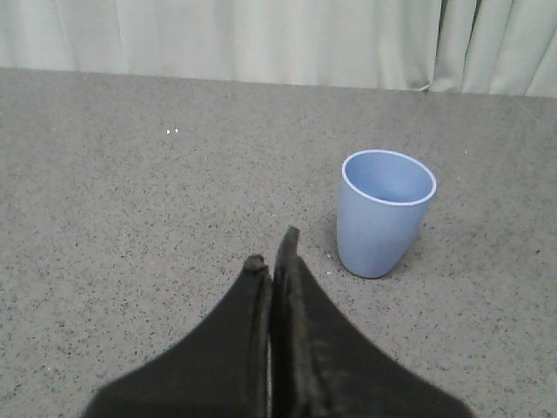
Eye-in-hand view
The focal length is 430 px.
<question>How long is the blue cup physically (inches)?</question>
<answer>4.6 in</answer>
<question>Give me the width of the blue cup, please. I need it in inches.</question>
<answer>2.7 in</answer>
